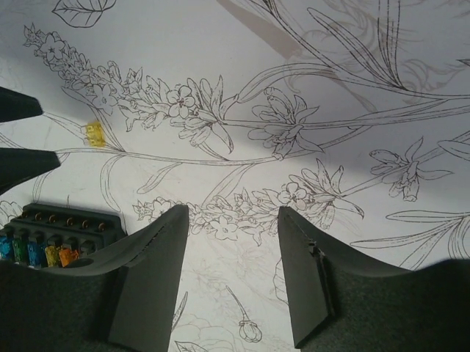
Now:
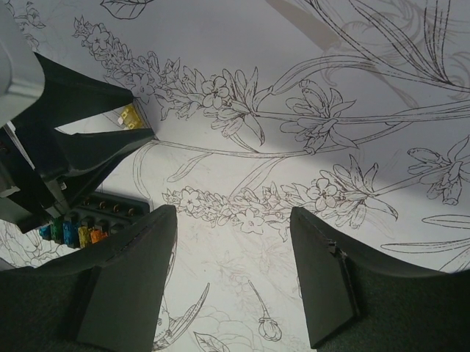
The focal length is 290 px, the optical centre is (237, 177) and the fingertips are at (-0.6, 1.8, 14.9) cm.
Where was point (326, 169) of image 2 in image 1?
[295, 174]
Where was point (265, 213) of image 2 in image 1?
[238, 219]
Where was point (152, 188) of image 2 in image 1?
[122, 201]
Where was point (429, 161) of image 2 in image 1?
[390, 162]
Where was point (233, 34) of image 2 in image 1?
[195, 42]
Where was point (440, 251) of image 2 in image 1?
[403, 245]
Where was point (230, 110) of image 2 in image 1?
[197, 119]
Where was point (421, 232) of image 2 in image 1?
[386, 228]
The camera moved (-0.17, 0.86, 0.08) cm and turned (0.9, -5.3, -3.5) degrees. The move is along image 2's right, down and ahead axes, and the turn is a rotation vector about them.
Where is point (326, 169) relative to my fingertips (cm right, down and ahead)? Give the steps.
In image 1: (295, 174)
Lens distortion: small
Without the rotation = (295, 174) rotated by (-0.9, 5.3, 3.5) degrees = (323, 183)
Disparity in y = 183 - 169 = 14 px
Pixels from centre = 183 - 177 = 6 px
Depth = (focal length * move down - pixels from centre * move ahead) / disparity = (290 * 0.86 - 6 * 0.08) / 14 = (249.4 - 0.48) / 14 = 248.92 / 14 = 17.8 cm
Right of the camera = (x - centre x) * depth / focal length = (326 - 237) * 17.8 / 290 = 5.5 cm
Down from the camera = (y - centre y) * depth / focal length = (169 - 177) * 17.8 / 290 = -0.5 cm
Offset = (right, down, depth) - fingertips = (5.5, -0.5, 17.8) - (-0.6, 1.8, 14.9) = (6.1, -2.3, 2.9) cm
Between the fingers? no
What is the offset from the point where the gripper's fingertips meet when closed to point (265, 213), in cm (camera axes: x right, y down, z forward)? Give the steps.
In image 1: (238, 219)
Lens distortion: small
Without the rotation = (238, 219) rotated by (-0.9, 5.3, 3.5) degrees = (262, 225)
Disparity in y = 225 - 213 = 12 px
Pixels from centre = 225 - 177 = 48 px
Depth = (focal length * move down - pixels from centre * move ahead) / disparity = (290 * 0.86 - 48 * 0.08) / 12 = (249.4 - 3.84) / 12 = 245.56 / 12 = 20.5 cm
Right of the camera = (x - centre x) * depth / focal length = (265 - 237) * 20.5 / 290 = 2.0 cm
Down from the camera = (y - centre y) * depth / focal length = (213 - 177) * 20.5 / 290 = 2.5 cm
Offset = (right, down, depth) - fingertips = (2.0, 2.5, 20.5) - (-0.6, 1.8, 14.9) = (2.6, 0.7, 5.6) cm
Between the fingers? no
